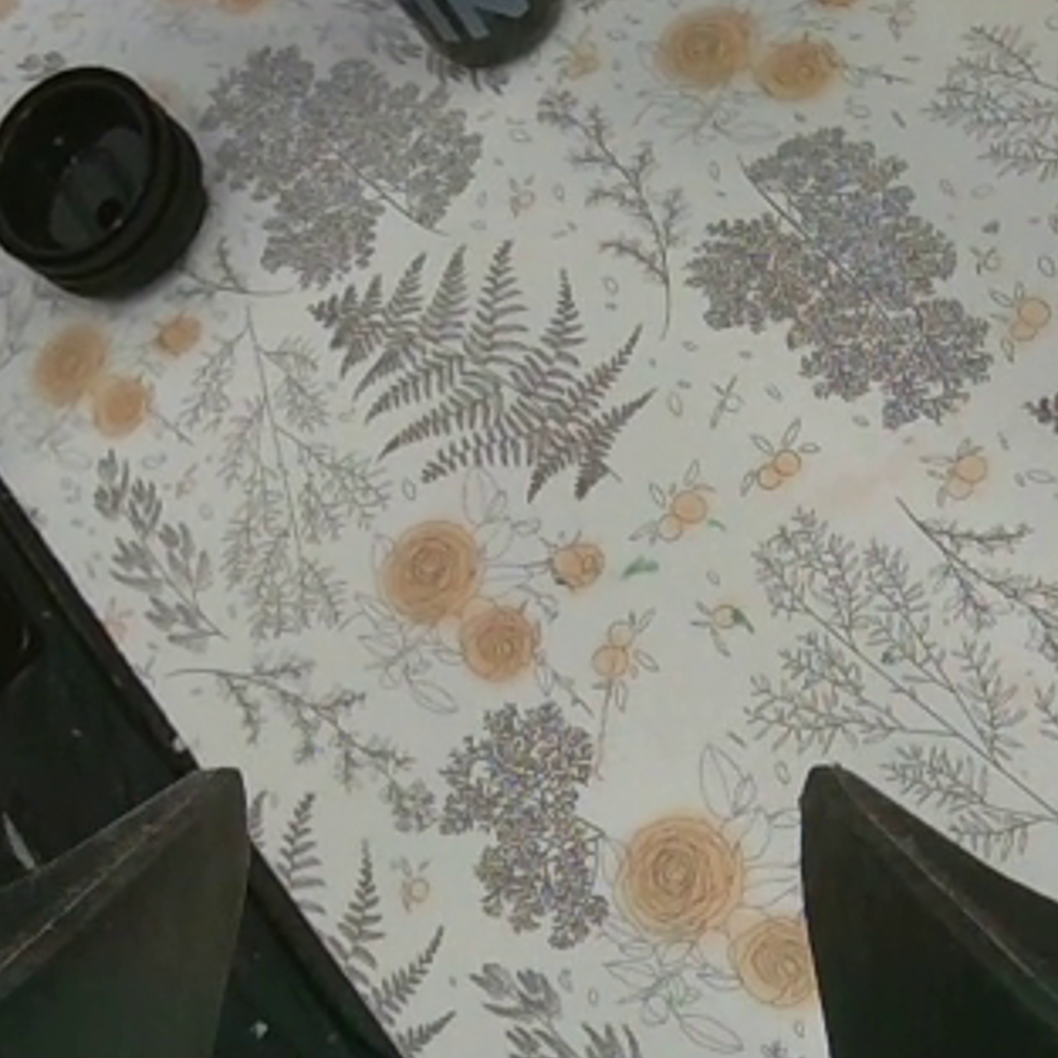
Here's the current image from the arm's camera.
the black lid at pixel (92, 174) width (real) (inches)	3.8
